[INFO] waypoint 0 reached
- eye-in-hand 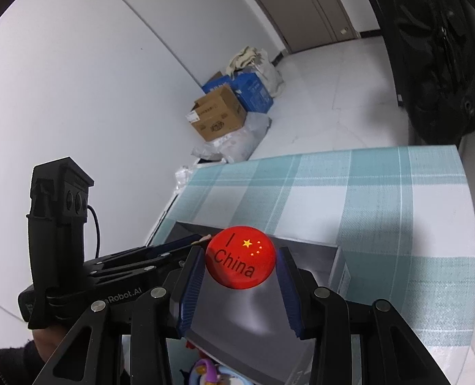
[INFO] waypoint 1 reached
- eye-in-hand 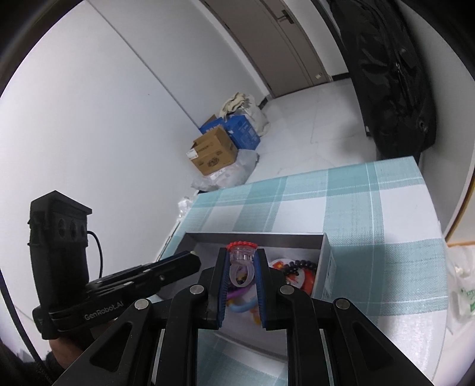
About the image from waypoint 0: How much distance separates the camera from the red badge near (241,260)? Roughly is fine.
The estimated depth of the red badge near (241,260) from the camera is 12 centimeters.

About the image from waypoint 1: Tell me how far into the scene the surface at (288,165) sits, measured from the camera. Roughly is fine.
The surface at (288,165) appears at a camera distance of 106 centimeters.

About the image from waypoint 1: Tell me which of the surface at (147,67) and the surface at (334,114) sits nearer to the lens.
In the comparison between the surface at (147,67) and the surface at (334,114), the closer to the camera is the surface at (147,67).

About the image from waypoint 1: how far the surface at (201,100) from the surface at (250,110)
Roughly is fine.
The surface at (201,100) and the surface at (250,110) are 43 centimeters apart.

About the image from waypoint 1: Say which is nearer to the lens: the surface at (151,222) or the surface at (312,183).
From the camera's viewpoint, the closer of the surface at (151,222) and the surface at (312,183) is the surface at (312,183).

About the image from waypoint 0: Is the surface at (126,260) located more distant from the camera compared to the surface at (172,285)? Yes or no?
Yes

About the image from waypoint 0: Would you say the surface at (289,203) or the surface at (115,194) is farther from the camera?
In terms of distance to the camera, between the surface at (289,203) and the surface at (115,194) the larger belongs to the surface at (115,194).

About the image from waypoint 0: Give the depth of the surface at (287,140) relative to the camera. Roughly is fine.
Relative to the camera, the surface at (287,140) sits at a depth of 104 centimeters.

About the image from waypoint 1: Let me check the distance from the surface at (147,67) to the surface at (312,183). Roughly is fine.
The segment joining the surface at (147,67) and the surface at (312,183) has a length of 142 centimeters.

